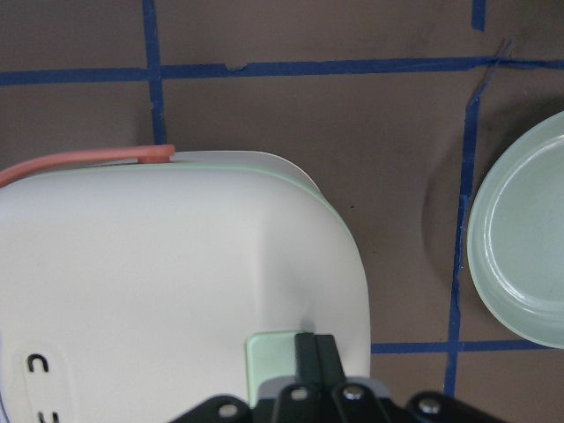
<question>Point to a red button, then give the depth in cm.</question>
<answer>not in view</answer>
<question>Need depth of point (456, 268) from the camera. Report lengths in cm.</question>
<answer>34.2</answer>
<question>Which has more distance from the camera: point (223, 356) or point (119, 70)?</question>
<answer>point (119, 70)</answer>
